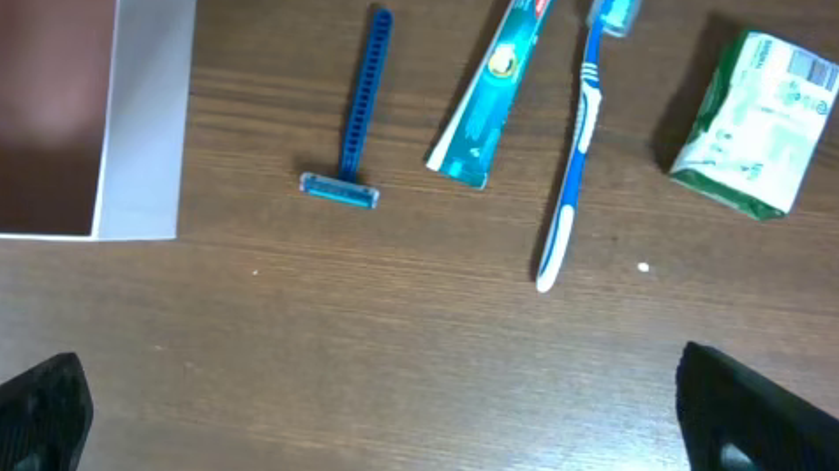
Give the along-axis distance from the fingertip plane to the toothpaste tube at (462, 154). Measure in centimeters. Around 22.8 centimeters.
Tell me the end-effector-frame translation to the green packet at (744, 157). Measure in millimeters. Right: 196 millimeters, then down: 42 millimeters, then forward: 200 millimeters.
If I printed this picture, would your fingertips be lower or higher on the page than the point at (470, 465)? Higher.
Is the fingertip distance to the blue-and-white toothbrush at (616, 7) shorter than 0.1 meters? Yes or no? No.
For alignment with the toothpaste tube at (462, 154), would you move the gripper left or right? Right.
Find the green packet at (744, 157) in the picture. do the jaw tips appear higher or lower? Lower.
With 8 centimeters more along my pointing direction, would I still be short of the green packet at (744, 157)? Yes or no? Yes.
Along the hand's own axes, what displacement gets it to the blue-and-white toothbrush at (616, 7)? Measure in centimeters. Right: 14.2 centimeters, then up: 2.4 centimeters, then forward: 26.3 centimeters.
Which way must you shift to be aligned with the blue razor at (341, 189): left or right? Left.
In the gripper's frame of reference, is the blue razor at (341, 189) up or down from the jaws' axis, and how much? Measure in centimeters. Down: 6.9 centimeters.
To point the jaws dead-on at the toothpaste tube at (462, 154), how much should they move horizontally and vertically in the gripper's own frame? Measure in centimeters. Right: 5.5 centimeters, then down: 5.1 centimeters.
